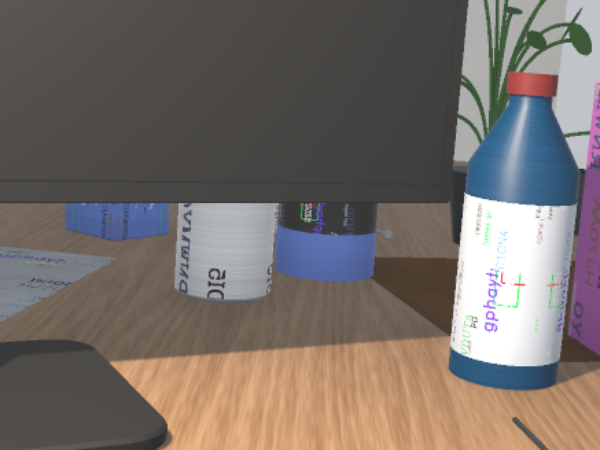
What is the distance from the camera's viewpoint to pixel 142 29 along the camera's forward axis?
53.2 centimetres

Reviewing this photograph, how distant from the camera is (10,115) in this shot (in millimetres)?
511

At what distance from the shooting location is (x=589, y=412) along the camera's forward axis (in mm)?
592

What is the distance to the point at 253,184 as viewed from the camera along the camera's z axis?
57.5 centimetres

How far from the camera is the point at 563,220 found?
0.61m

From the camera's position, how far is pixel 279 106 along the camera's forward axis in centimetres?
57.3

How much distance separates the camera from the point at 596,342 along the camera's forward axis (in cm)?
71.4

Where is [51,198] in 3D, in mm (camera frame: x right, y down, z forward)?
(-124, -13, 528)

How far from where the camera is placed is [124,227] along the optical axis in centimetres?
100.4

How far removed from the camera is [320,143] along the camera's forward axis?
58.9 cm
